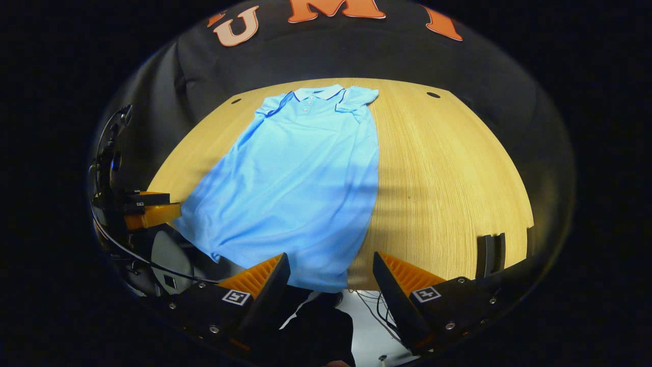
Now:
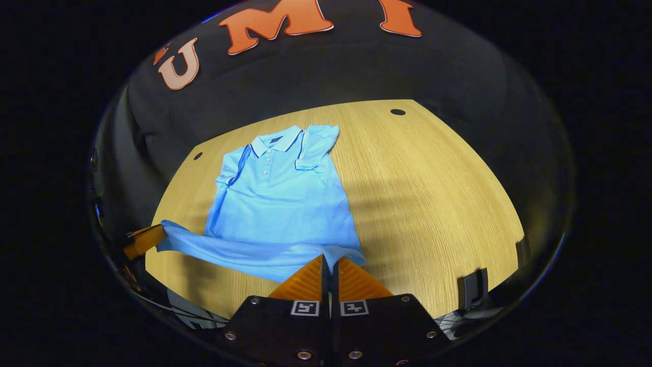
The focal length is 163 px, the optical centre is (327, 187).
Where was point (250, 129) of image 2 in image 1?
[292, 85]
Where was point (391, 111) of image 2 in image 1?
[427, 93]
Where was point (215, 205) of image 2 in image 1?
[250, 128]
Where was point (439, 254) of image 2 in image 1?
[460, 200]
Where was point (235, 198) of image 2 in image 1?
[271, 124]
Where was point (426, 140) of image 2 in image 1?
[454, 118]
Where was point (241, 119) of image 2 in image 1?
[286, 76]
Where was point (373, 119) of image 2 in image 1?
[410, 93]
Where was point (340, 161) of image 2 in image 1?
[376, 113]
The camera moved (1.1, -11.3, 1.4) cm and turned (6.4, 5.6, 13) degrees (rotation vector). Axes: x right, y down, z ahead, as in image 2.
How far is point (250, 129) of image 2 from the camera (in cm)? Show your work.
Match in image 1: (292, 85)
Lens distortion: too large to triangulate
Estimated depth ≈ 56.9 cm
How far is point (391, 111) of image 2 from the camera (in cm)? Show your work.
Match in image 1: (427, 93)
Lens distortion: too large to triangulate
Estimated depth ≈ 48.3 cm
